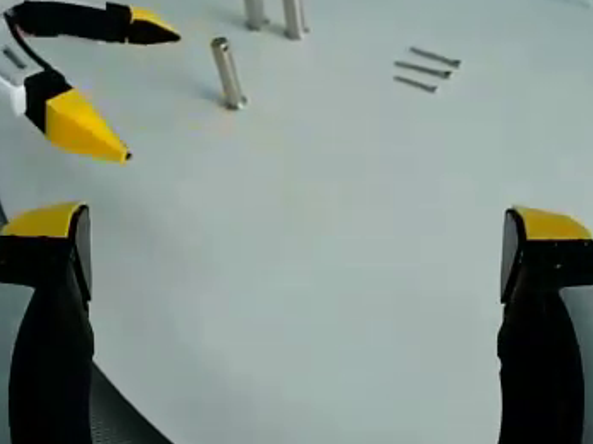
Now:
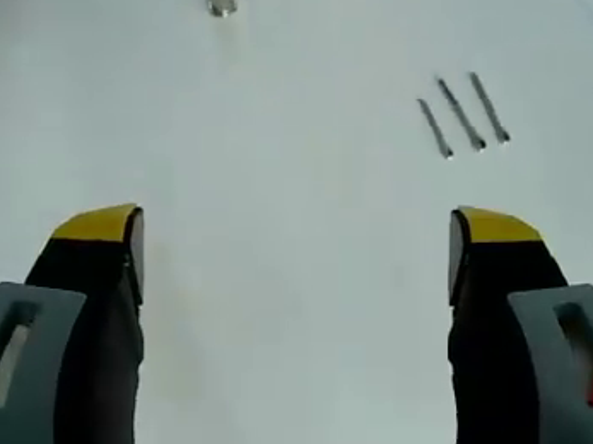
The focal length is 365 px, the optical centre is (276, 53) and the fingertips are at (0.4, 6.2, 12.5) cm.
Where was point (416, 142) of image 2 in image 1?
[410, 96]
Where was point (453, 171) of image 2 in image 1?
[440, 99]
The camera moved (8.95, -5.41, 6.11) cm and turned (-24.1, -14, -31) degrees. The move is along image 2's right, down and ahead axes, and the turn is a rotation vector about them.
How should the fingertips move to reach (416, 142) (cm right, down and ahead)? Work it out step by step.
In image 1: (410, 96)
Lens distortion: large, but it mostly cancels out here
With the camera's turn undone = (410, 96) rotated by (24.1, 14, 31) degrees = (514, 41)
Parallax in y = 41 - 142 = -101 px
Pixels from centre = 41 - 53 = -12 px
Depth = (focal length · move down - pixels from centre · move ahead) / parallax = (365 · (-5.41) - (-12) · 6.11) / (-101) = (-1974.65 - (-73.32)) / (-101) = -1901.33 / (-101) = 18.8 cm
Right of the camera ≈ 7.8 cm
Down from the camera ≈ 5.0 cm
From the fingertips = (right, down, depth) - fingertips = (7.8, 5.0, 18.8) - (0.4, 6.2, 12.5) = (7.4, -1.2, 6.3) cm
Between the fingers? no
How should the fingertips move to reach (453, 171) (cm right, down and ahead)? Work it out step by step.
In image 1: (440, 99)
Lens distortion: large, but it mostly cancels out here
With the camera's turn undone = (440, 99) rotated by (24.1, 14, 31) degrees = (542, 62)
Parallax in y = 62 - 171 = -109 px
Pixels from centre = 62 - 53 = 9 px
Depth = (focal length · move down - pixels from centre · move ahead) / parallax = (365 · (-5.41) - 9 · 6.11) / (-109) = (-1974.65 - 54.99) / (-109) = -2029.64 / (-109) = 18.6 cm
Right of the camera ≈ 10.3 cm
Down from the camera ≈ 6.8 cm
From the fingertips = (right, down, depth) - fingertips = (10.3, 6.8, 18.6) - (0.4, 6.2, 12.5) = (9.9, 0.6, 6.1) cm
Between the fingers? no
